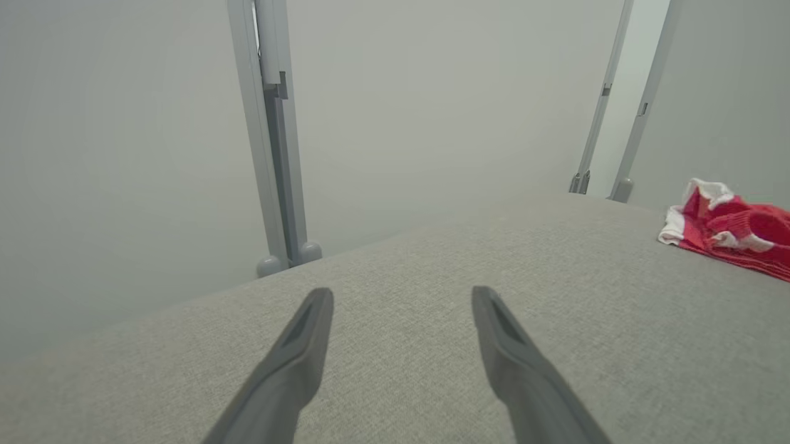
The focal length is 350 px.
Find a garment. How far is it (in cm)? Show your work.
Location: (761, 237)
Endpoints: (758, 271), (778, 208)
Size in the image = √((778 − 758)² + (271 − 208)²) = 66 px
Physical size ≈ 6.0 cm
Distance from the camera = focal length × physical size / size in the image = 350 × 6.0 / 66 = 31.8 cm
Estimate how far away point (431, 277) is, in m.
0.297
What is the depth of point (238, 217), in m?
0.495
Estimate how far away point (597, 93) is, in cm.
100.0
